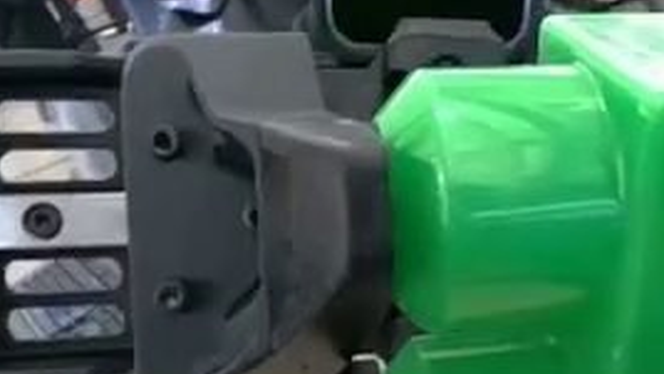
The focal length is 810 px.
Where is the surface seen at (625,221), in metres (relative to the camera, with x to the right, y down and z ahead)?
(0.029, 0.003, 0.077)

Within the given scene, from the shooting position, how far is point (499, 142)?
0.261 ft

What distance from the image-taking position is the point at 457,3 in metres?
0.177

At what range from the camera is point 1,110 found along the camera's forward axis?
0.478ft

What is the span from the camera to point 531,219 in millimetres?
78

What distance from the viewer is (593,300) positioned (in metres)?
0.081

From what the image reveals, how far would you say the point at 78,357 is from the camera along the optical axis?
0.140m

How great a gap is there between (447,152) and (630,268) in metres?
0.022

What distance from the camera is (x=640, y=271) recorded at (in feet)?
0.251

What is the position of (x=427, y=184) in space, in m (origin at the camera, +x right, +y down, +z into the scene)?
(0.010, 0.000, 0.082)

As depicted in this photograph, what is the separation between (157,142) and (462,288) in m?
0.069

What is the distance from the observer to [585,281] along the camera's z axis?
80 millimetres

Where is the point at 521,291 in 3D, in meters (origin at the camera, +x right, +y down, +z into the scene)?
(0.020, 0.011, 0.080)

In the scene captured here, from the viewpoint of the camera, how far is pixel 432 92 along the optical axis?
8.3 centimetres
